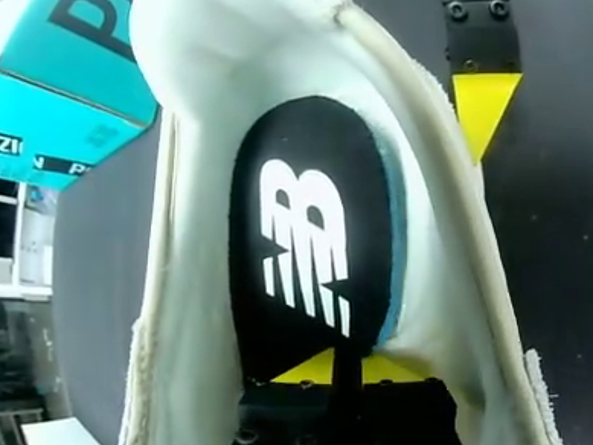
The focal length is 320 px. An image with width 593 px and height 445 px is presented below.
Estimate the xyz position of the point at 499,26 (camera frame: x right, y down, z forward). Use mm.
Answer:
(52, -54, 62)

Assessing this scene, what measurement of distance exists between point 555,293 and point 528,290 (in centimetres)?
1.2

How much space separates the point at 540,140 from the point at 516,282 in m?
0.060

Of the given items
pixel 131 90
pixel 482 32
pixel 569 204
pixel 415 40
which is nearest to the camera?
pixel 482 32

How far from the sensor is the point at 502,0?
59 millimetres

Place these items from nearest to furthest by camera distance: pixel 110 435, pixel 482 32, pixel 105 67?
pixel 482 32 < pixel 105 67 < pixel 110 435

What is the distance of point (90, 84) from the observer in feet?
0.638

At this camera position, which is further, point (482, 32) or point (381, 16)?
point (381, 16)

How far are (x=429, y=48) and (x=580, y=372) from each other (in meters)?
0.162

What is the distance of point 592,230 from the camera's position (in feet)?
0.278

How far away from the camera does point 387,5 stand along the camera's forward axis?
148mm

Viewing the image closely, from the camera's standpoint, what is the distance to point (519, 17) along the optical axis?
0.353 ft

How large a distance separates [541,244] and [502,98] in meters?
0.061

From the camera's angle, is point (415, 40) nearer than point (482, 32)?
No

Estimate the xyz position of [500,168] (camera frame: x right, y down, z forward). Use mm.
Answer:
(81, -22, 109)

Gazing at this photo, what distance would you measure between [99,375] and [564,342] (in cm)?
38.3

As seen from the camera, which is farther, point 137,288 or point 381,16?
point 137,288

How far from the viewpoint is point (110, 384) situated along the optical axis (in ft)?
0.832

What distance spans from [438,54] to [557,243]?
4.02 inches

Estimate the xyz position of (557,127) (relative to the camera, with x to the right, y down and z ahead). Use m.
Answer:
(0.105, -0.041, 0.096)

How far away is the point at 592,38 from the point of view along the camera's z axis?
8.6 centimetres

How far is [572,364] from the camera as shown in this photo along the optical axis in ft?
0.265

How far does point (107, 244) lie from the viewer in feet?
0.884
